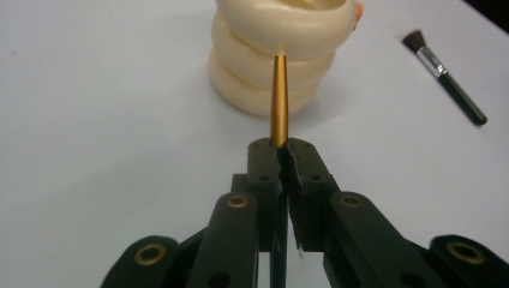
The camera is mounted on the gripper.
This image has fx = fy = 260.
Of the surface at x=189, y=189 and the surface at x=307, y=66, the surface at x=189, y=189 is lower.
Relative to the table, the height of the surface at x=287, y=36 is 8.4 centimetres.
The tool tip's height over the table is 8.3 centimetres.
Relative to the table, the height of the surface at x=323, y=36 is 8.7 centimetres.
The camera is 18.0 centimetres above the table.
